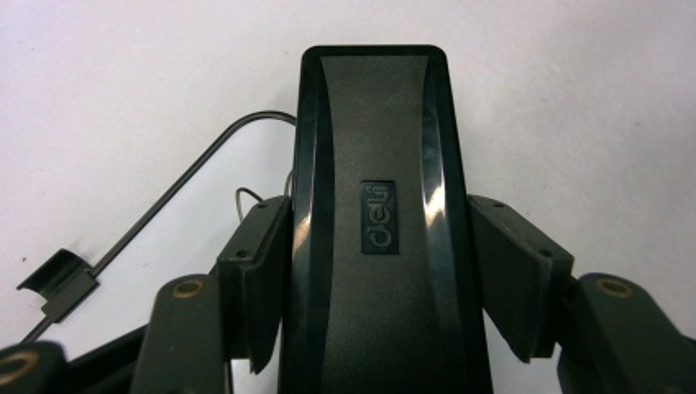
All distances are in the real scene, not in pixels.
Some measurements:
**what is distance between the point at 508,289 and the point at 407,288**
0.8 inches

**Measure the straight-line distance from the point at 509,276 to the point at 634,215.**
3.7 inches

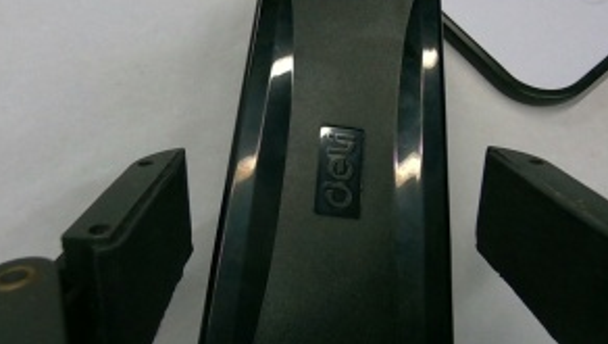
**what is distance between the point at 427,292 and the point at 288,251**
1.1 inches

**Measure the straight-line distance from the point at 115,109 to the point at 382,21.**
3.1 inches

